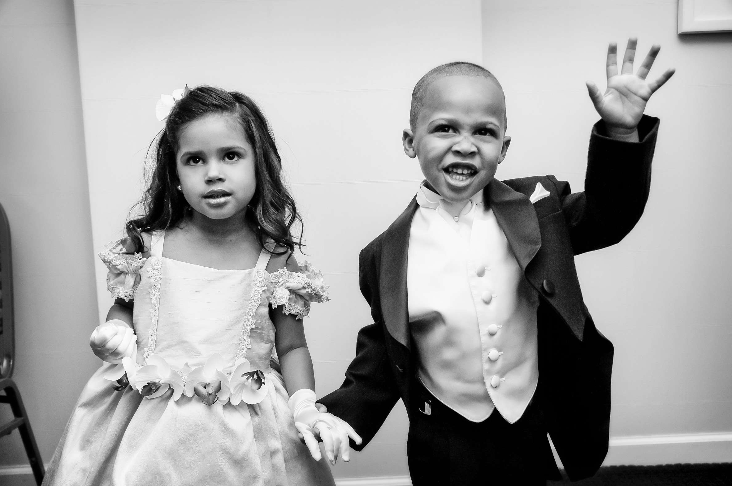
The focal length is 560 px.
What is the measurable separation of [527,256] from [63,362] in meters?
1.68

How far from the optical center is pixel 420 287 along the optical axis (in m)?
1.08

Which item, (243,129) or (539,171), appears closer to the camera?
(243,129)

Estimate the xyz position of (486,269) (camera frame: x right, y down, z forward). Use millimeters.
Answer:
(226, 49, 1055)

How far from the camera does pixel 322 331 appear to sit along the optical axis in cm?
184

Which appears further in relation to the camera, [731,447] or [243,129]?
[731,447]

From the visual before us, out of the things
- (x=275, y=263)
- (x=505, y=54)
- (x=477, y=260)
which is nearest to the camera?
(x=477, y=260)

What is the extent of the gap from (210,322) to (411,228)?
455mm

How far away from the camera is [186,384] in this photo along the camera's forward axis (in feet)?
3.51

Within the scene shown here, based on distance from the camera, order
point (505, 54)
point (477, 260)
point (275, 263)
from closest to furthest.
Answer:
point (477, 260) < point (275, 263) < point (505, 54)

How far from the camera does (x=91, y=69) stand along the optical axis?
171cm

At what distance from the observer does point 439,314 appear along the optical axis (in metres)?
1.06

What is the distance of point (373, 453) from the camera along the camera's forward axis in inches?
74.9

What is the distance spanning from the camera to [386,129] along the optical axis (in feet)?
5.74

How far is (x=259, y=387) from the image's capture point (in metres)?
1.12

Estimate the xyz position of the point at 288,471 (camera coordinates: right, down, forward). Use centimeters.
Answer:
(-15, 44, 109)

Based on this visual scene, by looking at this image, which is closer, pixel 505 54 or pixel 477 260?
pixel 477 260

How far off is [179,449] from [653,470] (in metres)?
1.63

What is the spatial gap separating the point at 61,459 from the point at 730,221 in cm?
208

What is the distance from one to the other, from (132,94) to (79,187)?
412mm

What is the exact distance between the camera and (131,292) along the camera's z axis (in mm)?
1209

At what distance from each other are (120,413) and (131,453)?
0.31 feet

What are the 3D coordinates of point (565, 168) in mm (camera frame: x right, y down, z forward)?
(671, -251, 1894)
